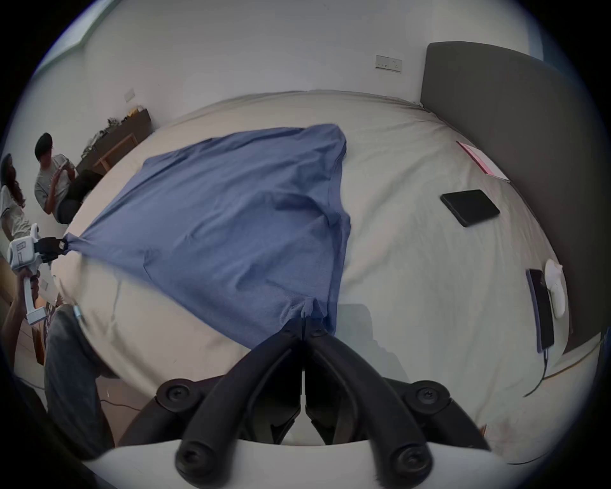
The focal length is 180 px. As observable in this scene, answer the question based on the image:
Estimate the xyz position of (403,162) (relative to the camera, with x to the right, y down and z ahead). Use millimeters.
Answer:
(208, -174, 321)

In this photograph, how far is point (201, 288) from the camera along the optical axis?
0.596 ft

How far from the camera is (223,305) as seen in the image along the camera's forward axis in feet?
0.57

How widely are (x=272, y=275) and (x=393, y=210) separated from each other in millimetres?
191

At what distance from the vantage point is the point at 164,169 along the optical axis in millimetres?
371

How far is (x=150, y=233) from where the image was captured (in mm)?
236

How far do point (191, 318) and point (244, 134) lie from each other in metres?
0.46

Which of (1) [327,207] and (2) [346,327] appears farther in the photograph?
(1) [327,207]

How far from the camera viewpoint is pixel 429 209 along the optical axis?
0.24 metres

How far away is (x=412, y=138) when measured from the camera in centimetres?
40.8

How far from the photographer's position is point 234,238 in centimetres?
22.4

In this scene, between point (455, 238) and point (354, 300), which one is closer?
point (354, 300)

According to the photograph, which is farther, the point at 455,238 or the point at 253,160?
the point at 253,160

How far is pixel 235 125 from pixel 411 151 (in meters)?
0.57

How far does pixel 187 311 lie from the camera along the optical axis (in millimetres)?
172

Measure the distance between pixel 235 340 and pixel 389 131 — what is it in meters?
0.60

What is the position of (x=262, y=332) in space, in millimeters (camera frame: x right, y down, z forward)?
(-41, 83, 156)

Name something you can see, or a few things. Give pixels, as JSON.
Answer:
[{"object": "dark phone", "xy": [469, 206]}]
